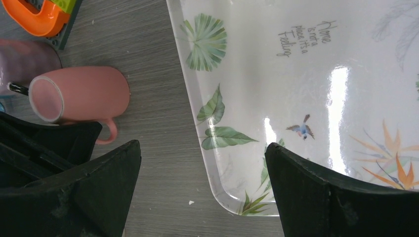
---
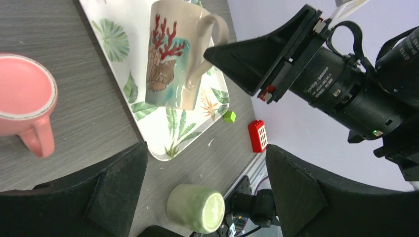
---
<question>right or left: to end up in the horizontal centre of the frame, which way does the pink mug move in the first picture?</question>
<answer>Right.</answer>
